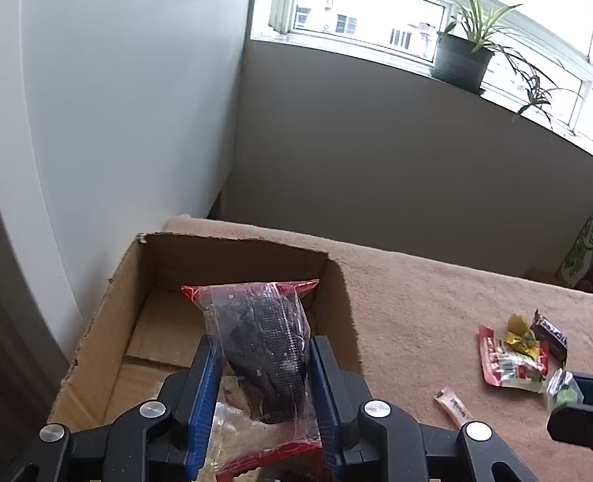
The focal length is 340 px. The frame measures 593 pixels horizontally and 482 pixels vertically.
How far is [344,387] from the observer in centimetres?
8.2

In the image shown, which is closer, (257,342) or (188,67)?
(257,342)

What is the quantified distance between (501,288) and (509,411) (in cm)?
18.8

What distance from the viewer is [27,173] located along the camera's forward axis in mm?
128

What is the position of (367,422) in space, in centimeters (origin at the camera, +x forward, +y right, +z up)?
(6.8, 1.7, -4.0)

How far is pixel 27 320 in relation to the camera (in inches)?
6.22

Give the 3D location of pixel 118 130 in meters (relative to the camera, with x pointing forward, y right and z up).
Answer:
(0.230, -0.137, 0.088)

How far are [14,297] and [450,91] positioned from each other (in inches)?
32.03

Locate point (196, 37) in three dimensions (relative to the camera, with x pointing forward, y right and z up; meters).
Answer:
(0.355, -0.117, 0.254)

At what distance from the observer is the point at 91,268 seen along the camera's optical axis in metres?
0.23

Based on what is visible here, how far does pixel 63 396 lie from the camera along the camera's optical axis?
135mm

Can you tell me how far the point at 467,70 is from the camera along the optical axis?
0.64 m

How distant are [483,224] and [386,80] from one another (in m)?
0.47

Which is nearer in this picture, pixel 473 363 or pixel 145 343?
pixel 145 343

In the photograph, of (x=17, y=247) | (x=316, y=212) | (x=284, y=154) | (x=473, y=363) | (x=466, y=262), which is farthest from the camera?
(x=466, y=262)

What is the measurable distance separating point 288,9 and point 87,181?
1320 millimetres

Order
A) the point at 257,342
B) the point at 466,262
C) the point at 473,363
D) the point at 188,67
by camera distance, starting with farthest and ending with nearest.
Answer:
the point at 466,262
the point at 188,67
the point at 473,363
the point at 257,342

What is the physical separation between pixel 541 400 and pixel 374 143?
623mm

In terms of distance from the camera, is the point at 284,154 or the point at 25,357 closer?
the point at 25,357

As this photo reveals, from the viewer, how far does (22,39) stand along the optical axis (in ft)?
0.32

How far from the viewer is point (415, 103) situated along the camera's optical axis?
0.68 metres

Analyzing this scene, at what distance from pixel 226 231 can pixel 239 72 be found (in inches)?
17.37

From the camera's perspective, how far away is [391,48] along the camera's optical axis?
1.28 meters
